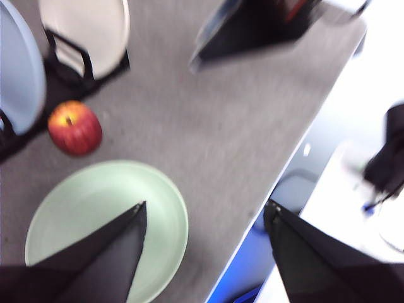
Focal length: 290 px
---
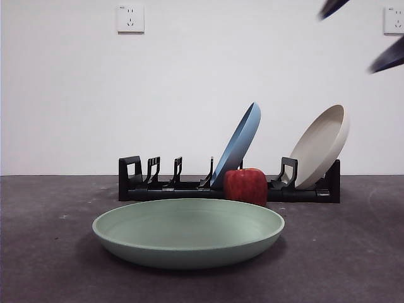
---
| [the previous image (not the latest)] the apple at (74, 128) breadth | 0.069 m |
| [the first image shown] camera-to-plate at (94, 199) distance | 0.415 m |
